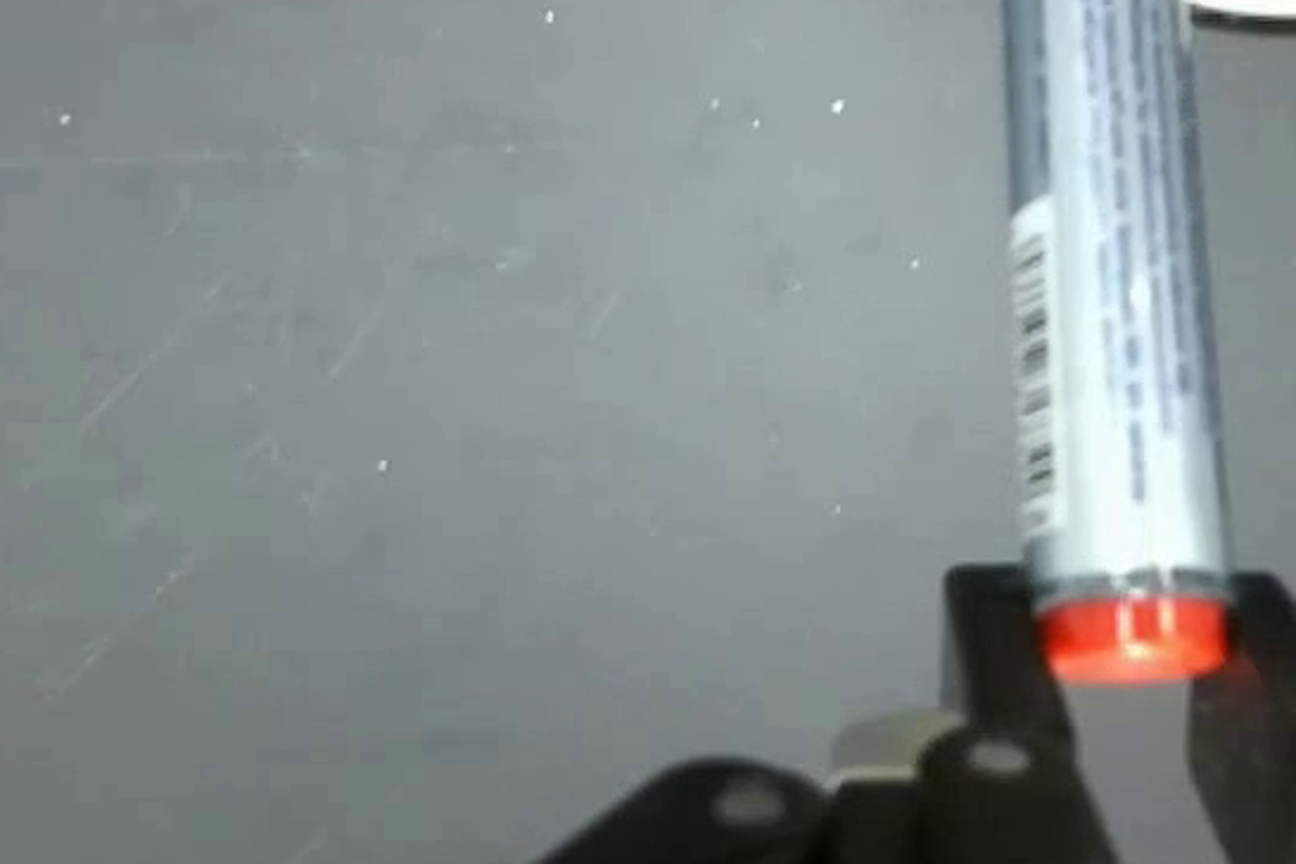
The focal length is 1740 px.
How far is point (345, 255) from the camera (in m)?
0.33
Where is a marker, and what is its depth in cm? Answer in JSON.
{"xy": [1114, 281], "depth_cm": 16.1}
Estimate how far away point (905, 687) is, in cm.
40.6
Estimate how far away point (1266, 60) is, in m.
0.32
